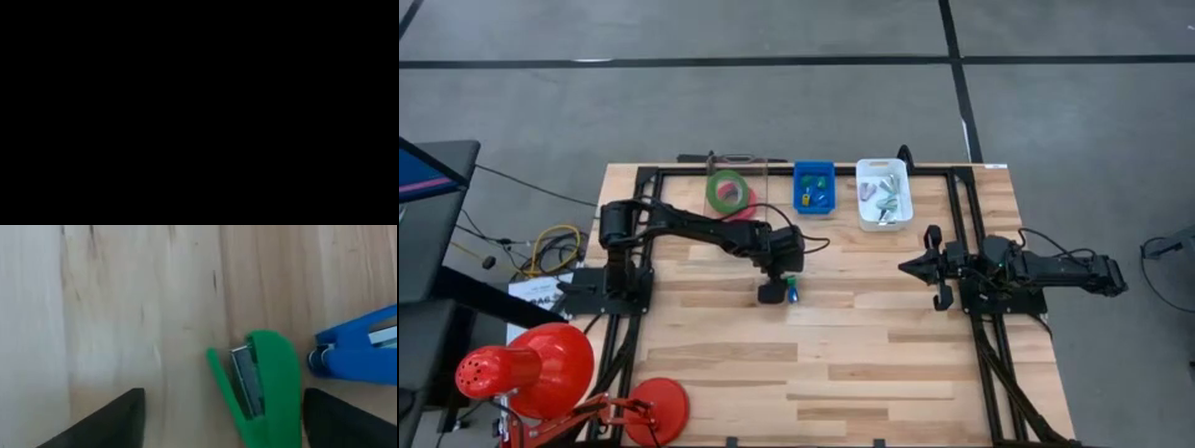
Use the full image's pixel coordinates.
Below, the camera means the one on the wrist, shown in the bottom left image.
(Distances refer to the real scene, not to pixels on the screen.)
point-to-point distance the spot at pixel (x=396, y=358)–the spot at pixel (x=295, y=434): 38 millimeters
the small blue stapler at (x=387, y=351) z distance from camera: 99 millimeters
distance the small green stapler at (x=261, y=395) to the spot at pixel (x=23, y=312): 81 millimeters
